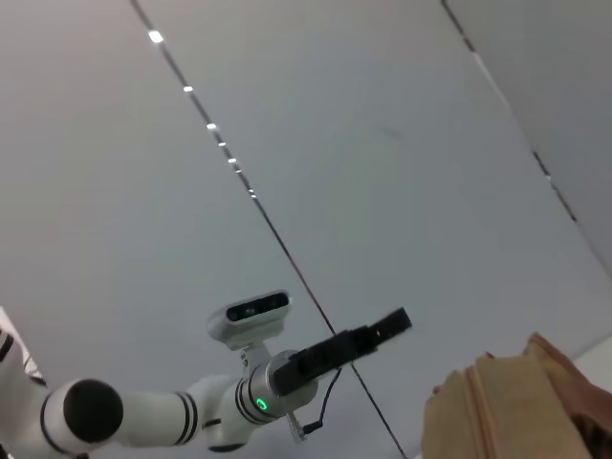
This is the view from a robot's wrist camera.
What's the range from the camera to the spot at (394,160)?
899 millimeters.
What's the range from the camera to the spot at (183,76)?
902 millimeters.
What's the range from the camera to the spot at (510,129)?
901 millimeters.
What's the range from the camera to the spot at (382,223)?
897 millimeters.
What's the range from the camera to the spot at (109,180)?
890 millimeters.
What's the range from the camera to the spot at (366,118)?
901 millimeters.
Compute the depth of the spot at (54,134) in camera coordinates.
887 millimeters.
